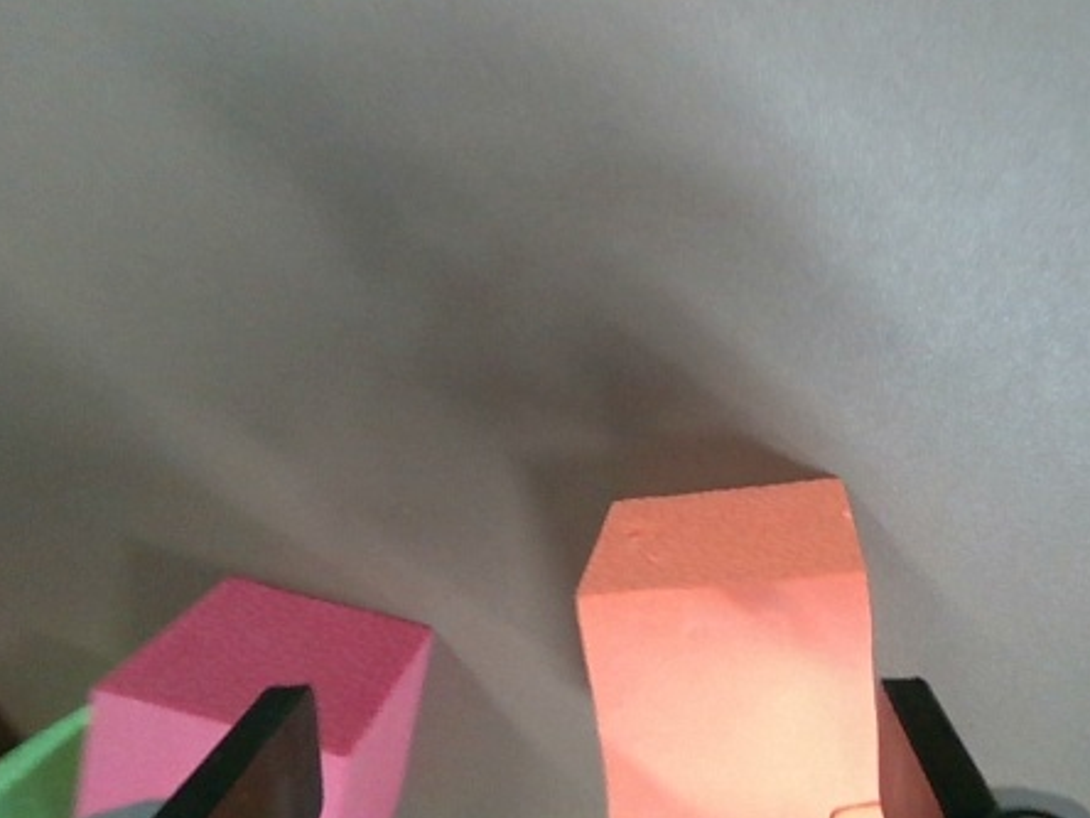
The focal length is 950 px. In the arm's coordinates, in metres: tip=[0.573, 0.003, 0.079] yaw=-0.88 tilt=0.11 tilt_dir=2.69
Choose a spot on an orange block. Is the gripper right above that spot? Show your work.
Orange block: pixel (725, 598)
Going straight down, the gripper lands at: (623, 622)
Offset right in the image ≈ 0.021 m
Offset up in the image ≈ 0.006 m
Image right, in the arm's axes = (cos(yaw), sin(yaw)) = (cos(-0.88), sin(-0.88)) = (0.637, -0.771)
Image up, in the arm's axes = (-sin(yaw), cos(yaw)) = (0.771, 0.637)
Move = offset right × image right + offset up × image up = 0.021 × (0.637, -0.771) + 0.006 × (0.771, 0.637) = (0.018, -0.012) m
New position = tip + move = (0.573, 0.003) + (0.018, -0.012) = (0.591, -0.009) m
Distance to move = √(0.018² + (-0.012)²) = 0.022 m
Lined up (within 0.02 m)? 0.022 ≥ 0.02, so no
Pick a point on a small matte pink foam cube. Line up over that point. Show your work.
Small matte pink foam cube: pixel (163, 708)
Going straight down, the gripper lands at: (623, 622)
Offset right in the image ≈ -0.101 m
Offset up in the image ≈ -0.024 m
Image right, in the arm's axes = (cos(yaw), sin(yaw)) = (cos(-0.88), sin(-0.88)) = (0.637, -0.771)
Image up, in the arm's axes = (-sin(yaw), cos(yaw)) = (0.771, 0.637)
Move = offset right × image right + offset up × image up = -0.101 × (0.637, -0.771) + (-0.024) × (0.771, 0.637) = (-0.083, 0.063) m
New position = tip + move = (0.573, 0.003) + (-0.083, 0.063) = (0.490, 0.066) m
Distance to move = √((-0.083)² + 0.063²) = 0.104 m
Lined up already (within 0.02 m)? 0.104 ≥ 0.02, so no
